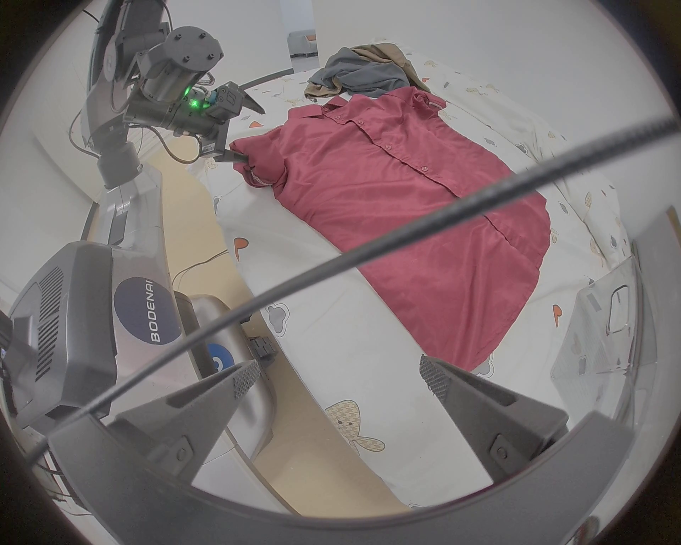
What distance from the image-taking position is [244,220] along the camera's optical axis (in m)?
0.283

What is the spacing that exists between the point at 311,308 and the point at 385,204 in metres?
0.188

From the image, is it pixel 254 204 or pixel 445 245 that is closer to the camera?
pixel 445 245

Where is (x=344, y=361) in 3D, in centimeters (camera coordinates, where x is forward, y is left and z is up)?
(19.8, -0.5, -10.1)

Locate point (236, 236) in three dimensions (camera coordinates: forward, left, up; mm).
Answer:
(279, 173, 61)

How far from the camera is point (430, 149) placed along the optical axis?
0.318 m

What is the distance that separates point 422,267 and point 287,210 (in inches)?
8.69

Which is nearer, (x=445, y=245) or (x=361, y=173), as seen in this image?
(x=445, y=245)

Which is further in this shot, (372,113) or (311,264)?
(372,113)

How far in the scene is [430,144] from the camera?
0.324m

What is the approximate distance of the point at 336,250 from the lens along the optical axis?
0.249 metres

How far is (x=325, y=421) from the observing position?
0.463 m

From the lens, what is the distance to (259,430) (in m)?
0.283

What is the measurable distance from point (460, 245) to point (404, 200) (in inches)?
4.34

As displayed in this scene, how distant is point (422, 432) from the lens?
158 millimetres

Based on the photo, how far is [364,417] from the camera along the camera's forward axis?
17.3cm

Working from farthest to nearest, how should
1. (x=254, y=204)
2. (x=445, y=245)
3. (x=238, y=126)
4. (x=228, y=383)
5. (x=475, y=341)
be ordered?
1. (x=238, y=126)
2. (x=254, y=204)
3. (x=445, y=245)
4. (x=475, y=341)
5. (x=228, y=383)

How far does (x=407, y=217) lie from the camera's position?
0.838ft

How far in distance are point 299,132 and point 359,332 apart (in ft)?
1.336

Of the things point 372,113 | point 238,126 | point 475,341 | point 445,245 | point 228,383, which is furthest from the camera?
point 238,126

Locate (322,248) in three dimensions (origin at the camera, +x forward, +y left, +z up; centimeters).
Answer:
(25.2, 2.5, 3.5)

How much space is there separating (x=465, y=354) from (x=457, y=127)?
59.7 centimetres

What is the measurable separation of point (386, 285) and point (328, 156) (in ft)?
0.880
